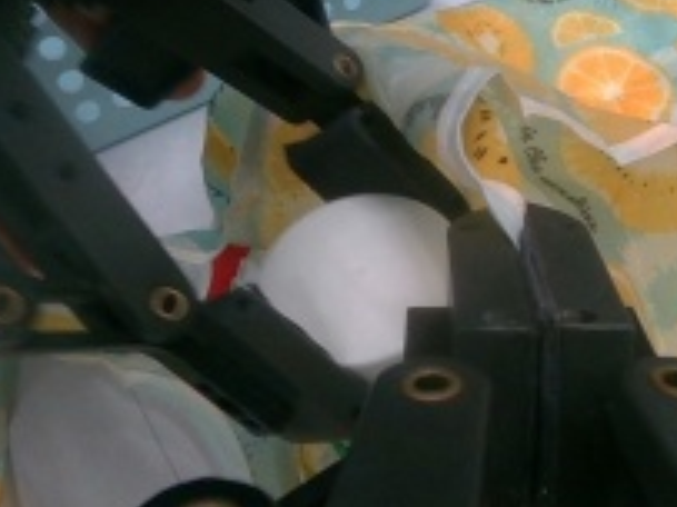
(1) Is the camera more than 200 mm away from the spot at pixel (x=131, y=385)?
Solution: Yes
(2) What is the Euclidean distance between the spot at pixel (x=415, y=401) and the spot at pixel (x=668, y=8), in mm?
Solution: Straight line: 304 mm.
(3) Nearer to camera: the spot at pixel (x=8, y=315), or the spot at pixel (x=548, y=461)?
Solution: It's the spot at pixel (x=548, y=461).
